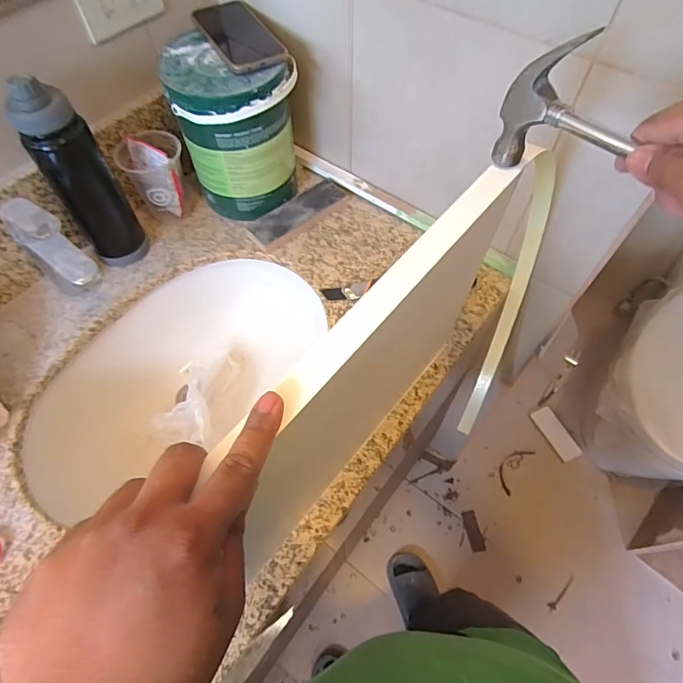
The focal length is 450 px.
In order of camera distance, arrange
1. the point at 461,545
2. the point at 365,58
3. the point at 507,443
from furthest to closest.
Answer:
the point at 507,443 → the point at 461,545 → the point at 365,58

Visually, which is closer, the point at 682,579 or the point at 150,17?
the point at 150,17

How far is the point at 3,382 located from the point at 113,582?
56.1cm

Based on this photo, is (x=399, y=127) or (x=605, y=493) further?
(x=605, y=493)

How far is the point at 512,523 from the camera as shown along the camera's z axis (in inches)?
52.30

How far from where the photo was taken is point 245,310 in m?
0.862

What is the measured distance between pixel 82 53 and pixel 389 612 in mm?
1364

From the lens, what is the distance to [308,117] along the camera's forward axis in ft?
2.501

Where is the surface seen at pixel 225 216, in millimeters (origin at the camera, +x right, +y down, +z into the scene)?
(-197, -211, 757)

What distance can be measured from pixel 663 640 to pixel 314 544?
1234 millimetres

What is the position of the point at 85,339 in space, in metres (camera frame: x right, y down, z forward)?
(-0.370, -0.003, 0.642)

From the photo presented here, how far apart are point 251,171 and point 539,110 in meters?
0.463

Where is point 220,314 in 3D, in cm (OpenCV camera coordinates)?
(-22.7, -5.1, 84.0)

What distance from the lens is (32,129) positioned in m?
0.516

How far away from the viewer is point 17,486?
1.763 ft

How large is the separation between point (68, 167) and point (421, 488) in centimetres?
120.8

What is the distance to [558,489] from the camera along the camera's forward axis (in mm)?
1377

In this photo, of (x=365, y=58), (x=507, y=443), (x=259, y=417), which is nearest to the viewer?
(x=259, y=417)

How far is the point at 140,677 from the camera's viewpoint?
0.168 m

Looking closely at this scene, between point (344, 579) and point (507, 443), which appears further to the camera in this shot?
point (507, 443)

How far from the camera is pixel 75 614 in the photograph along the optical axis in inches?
6.95

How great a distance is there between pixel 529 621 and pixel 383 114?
4.271 ft

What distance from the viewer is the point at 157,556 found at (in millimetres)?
186
